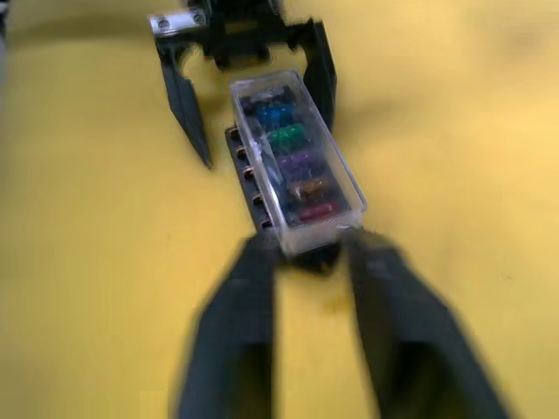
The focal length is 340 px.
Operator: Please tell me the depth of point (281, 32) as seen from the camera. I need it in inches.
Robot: I'd estimate 8.0in.
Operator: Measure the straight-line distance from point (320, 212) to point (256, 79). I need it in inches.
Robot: Just about 3.6in.
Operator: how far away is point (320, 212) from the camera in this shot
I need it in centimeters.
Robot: Around 16.8cm.
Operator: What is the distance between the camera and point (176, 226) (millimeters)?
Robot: Point (176, 226) sits about 193mm away.
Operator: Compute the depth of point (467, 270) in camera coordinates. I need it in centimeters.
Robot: It's about 17.4cm away.
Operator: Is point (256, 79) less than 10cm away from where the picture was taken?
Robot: no
